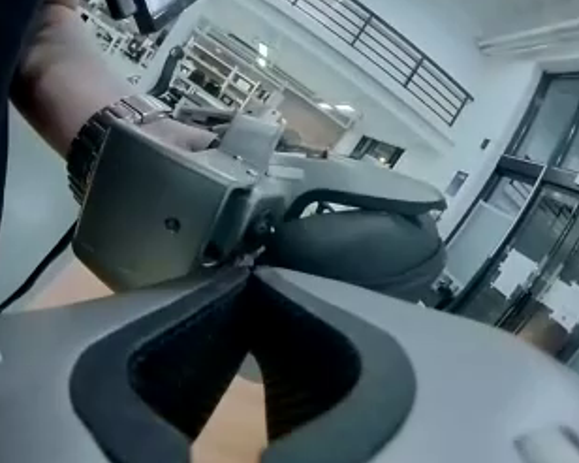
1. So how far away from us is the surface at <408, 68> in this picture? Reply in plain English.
The surface at <408, 68> appears at a camera distance of 3.854 metres.
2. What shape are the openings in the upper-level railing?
They are long, narrow strips between straight parallel bars.
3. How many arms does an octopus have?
An octopus has eight arms.
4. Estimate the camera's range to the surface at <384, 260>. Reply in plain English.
The distance between the lens and the surface at <384, 260> is 0.144 metres.
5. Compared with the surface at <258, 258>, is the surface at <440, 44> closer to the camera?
No.
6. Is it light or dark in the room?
Fairly light
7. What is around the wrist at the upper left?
It is a metal-banded wristwatch or bracelet.
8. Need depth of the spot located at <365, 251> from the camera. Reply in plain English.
The spot located at <365, 251> has a depth from the camera of 0.140 metres.
